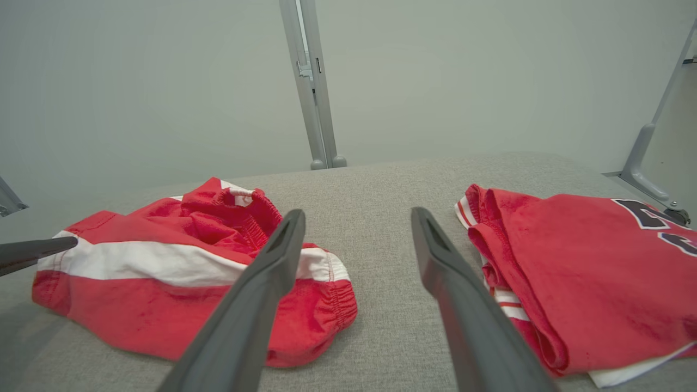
Could you tell me how far apart the spot at pixel (x=490, y=197) and the spot at pixel (x=228, y=114) really are? -> 58.9 cm
what is distance of the spot at pixel (x=206, y=169) to the camera -> 69.6 cm
Please compute the straight-line distance between the spot at pixel (x=641, y=257) and the spot at pixel (x=348, y=176). -> 30.7 cm
What's the camera's distance to the spot at pixel (x=178, y=253)? -> 22.2 cm
Distance of the spot at pixel (x=150, y=296) from the lens? -> 21.1 cm
